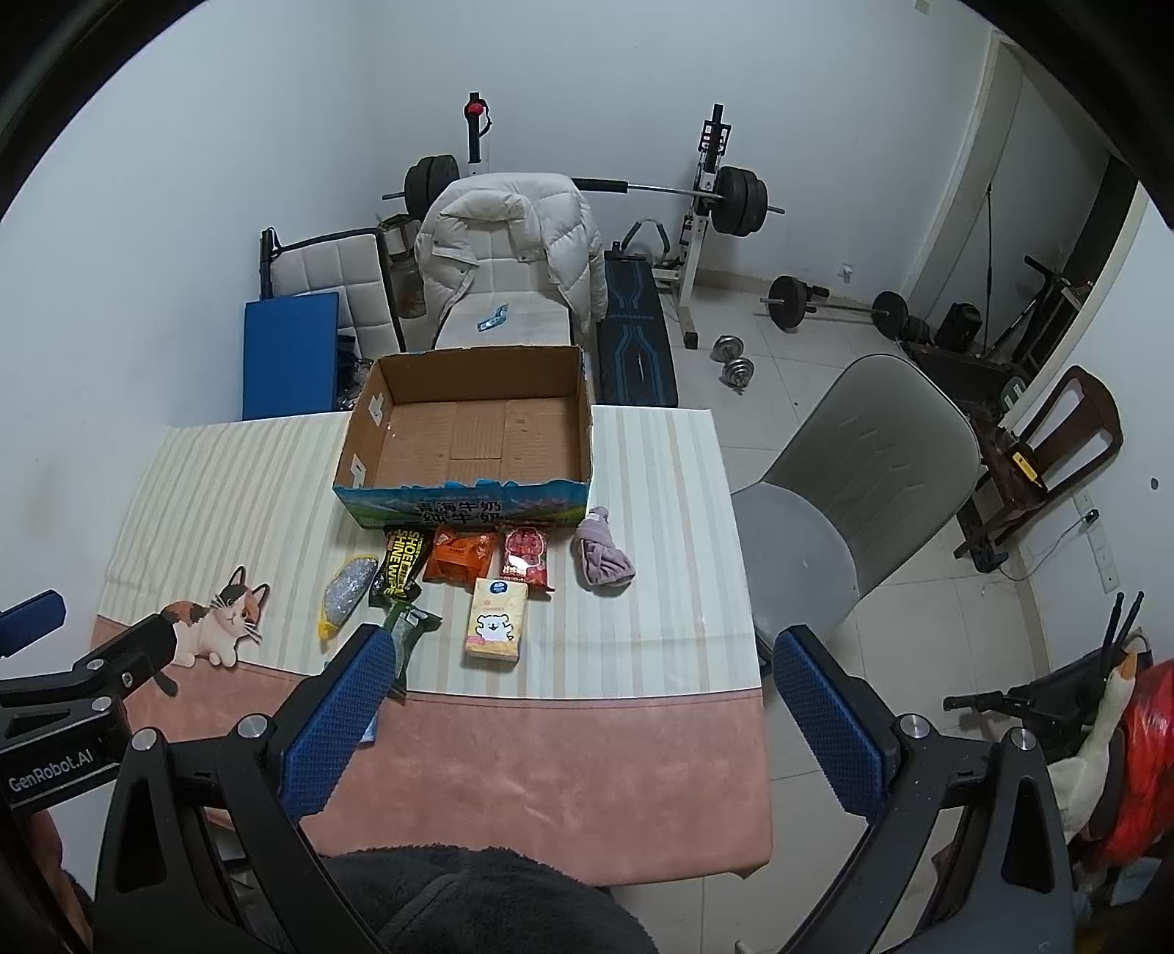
30 millimetres wide hole, the yellow tissue pack pass or not
Write 1 for yes and 0 for no.
Answer: 0
Camera distance of the empty cardboard box?
Answer: 560 millimetres or so.
Which has the larger depth value, the grey chair or the mauve cloth?
Answer: It's the grey chair.
Compute the depth of the yellow tissue pack in camera coordinates.
Answer: Looks like 492 millimetres.
Between the grey chair at x=866, y=469 and the mauve cloth at x=602, y=561, what's the distance?
Answer: I get 651 millimetres.
